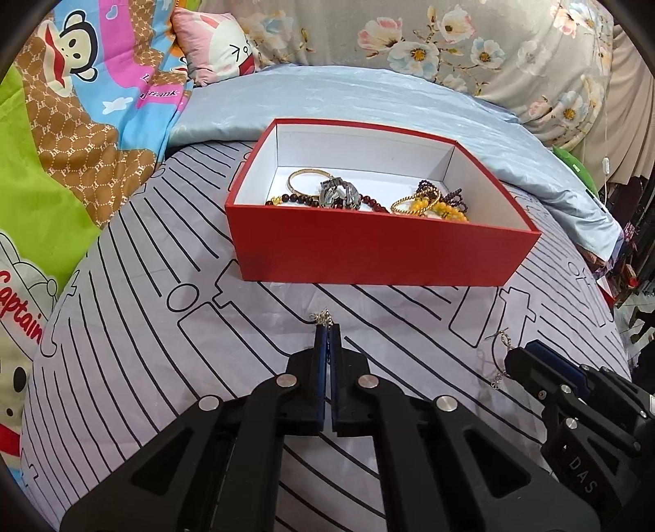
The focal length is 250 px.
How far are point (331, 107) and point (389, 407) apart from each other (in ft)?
1.512

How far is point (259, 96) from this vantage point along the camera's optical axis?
0.427 metres

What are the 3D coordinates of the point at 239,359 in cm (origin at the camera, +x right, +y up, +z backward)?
(-5.3, -5.7, -13.8)

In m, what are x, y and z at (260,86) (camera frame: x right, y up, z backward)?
(-0.176, 0.469, -0.519)

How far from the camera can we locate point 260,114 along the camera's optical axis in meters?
0.338

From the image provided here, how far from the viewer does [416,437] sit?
49 mm

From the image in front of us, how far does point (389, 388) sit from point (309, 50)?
1.167 meters

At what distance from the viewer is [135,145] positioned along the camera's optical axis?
27.6cm

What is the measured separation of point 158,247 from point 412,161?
300mm

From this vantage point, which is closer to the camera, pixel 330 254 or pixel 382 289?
pixel 330 254

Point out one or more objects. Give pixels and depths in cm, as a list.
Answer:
- red cardboard box (368,254): 15.6 cm

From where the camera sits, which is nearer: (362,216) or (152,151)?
(362,216)

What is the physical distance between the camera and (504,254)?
0.517 feet

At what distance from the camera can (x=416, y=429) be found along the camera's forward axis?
52 millimetres

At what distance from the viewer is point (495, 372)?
139mm

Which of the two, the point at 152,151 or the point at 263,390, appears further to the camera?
the point at 152,151

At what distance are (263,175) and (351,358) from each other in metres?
0.192

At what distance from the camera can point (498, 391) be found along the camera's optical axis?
5.09 inches
